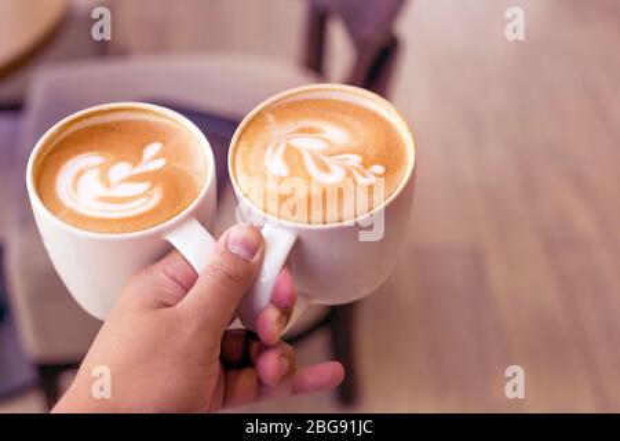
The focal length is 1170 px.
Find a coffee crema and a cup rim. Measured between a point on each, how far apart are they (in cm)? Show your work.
Coffee crema: at (318, 160), depth ≈ 59.5 cm
Cup rim: at (120, 106), depth ≈ 60.9 cm
Difference across the image ≈ 10.7 cm
Depth difference = 60.9 - 59.5 = 1.4 cm
Straight-line distance = √(difference across the image² + depth difference²) = √(10.7² + 1.4²) = 10.8 cm
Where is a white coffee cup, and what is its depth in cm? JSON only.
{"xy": [328, 244], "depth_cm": 55.5}
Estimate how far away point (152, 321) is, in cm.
56.5
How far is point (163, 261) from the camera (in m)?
0.564
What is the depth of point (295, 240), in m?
0.553
